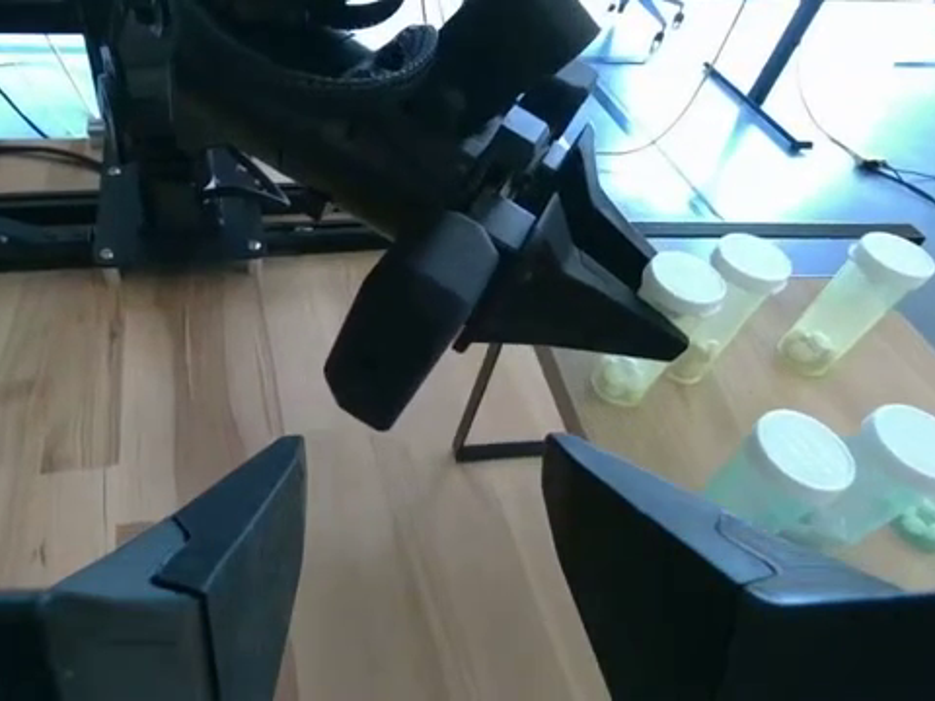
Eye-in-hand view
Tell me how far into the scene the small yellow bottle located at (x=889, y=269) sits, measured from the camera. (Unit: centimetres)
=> 24.1 cm.
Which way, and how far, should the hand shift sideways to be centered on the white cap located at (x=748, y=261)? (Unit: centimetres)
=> Right: 13.0 cm.
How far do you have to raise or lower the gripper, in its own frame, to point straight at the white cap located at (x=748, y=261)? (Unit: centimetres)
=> Up: 0.4 cm.
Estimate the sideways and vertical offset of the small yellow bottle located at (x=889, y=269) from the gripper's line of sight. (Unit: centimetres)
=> Right: 18.7 cm, up: 0.1 cm.
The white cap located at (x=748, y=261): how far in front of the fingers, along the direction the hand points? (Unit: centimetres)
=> 13.9 cm.
